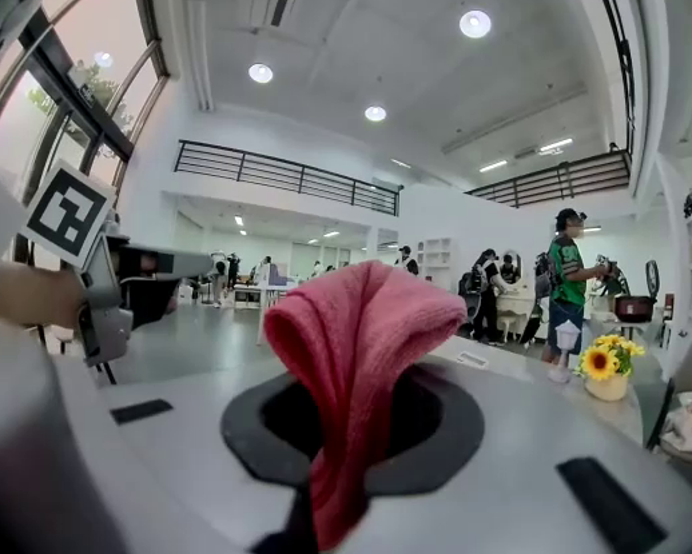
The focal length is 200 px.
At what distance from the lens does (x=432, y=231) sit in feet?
14.402

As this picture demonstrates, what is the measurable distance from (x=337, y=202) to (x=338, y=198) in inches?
17.50

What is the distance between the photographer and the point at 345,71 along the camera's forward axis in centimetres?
334.6

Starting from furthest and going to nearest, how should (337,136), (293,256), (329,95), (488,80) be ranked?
(293,256) > (337,136) > (329,95) > (488,80)

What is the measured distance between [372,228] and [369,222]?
0.217 metres

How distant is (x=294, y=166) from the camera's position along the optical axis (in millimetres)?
4731

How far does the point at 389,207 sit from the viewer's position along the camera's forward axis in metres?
5.844

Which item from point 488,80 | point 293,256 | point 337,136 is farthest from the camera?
point 293,256

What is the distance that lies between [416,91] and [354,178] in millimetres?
2996

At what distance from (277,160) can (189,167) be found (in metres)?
2.214

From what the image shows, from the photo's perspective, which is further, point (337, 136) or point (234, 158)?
point (337, 136)

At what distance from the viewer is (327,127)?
4.941 m

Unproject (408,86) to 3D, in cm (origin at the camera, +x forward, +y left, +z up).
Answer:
(354.9, -150.3, 472.2)

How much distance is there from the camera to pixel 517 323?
9.072 ft

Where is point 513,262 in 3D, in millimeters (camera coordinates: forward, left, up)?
(2912, -2965, 176)

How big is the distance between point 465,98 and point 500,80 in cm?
103.8

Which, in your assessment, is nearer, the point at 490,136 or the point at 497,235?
the point at 497,235

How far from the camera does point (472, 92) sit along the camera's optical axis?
3260mm

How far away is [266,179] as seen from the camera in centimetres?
449.6

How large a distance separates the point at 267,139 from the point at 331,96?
212.5 cm

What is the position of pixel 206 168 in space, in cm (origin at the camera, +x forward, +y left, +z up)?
(393.5, 343.7, 248.7)

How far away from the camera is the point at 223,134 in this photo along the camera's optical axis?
158.69 inches

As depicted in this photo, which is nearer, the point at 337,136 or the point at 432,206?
the point at 432,206
